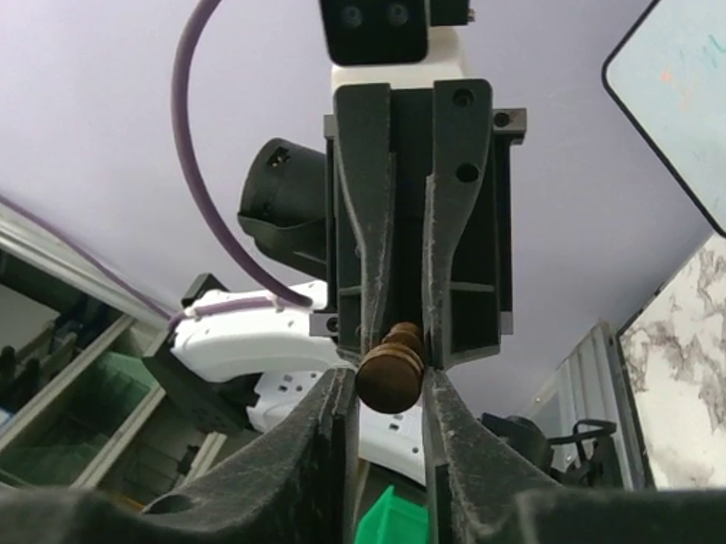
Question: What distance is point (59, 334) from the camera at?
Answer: 109.6 inches

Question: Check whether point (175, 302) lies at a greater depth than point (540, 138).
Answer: Yes

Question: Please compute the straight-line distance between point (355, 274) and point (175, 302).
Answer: 26.9 inches

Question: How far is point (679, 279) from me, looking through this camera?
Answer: 24.9 inches

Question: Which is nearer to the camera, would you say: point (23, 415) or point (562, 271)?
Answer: Point (562, 271)

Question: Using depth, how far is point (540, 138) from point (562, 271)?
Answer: 6.6 inches

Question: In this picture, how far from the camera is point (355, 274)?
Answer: 9.3 inches

